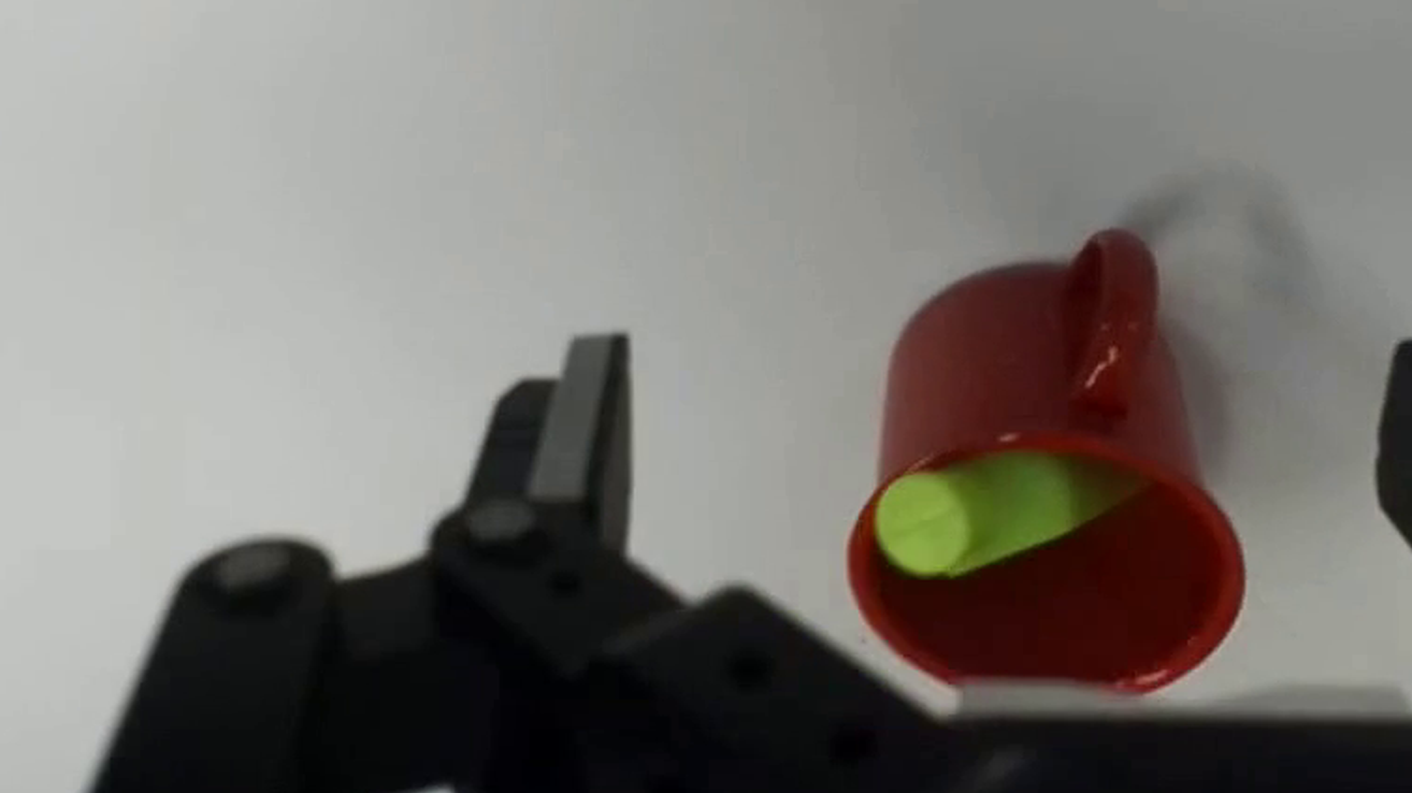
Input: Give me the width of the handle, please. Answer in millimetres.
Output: 23 mm
